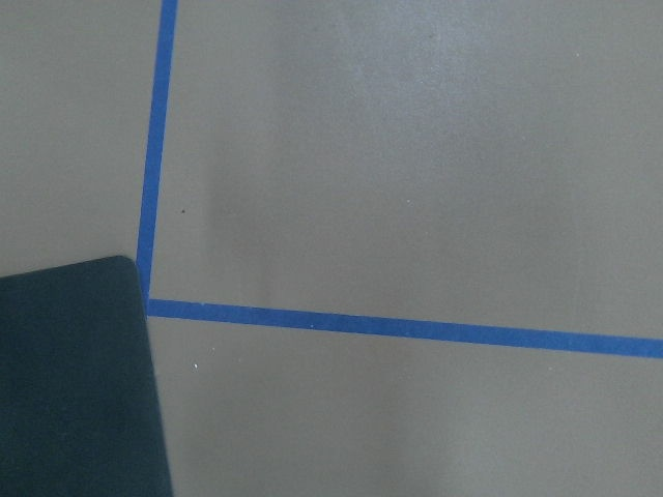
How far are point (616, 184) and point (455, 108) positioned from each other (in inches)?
3.86

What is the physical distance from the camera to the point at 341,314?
271 mm

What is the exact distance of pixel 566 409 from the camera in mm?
260

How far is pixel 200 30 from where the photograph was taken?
0.28m

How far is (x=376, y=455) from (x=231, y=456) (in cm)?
8.2

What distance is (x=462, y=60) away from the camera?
0.893ft

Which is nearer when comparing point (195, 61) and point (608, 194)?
point (608, 194)

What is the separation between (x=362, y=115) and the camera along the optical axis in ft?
0.90

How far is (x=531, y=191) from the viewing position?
266mm

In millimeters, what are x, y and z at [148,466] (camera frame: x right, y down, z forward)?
(-105, 126, 273)

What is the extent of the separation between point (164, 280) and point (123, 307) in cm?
2.8

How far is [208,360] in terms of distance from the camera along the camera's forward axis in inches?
10.82

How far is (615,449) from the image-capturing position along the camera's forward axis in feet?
0.84

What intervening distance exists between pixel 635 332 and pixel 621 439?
0.06 m

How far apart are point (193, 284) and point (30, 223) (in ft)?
0.35

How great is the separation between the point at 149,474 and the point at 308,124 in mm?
221

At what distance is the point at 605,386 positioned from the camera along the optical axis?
25.9 cm

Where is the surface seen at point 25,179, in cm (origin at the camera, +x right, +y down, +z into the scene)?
(-18.6, -4.1, 28.9)

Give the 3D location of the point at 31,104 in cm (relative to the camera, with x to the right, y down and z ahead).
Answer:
(-18.3, -8.7, 29.1)
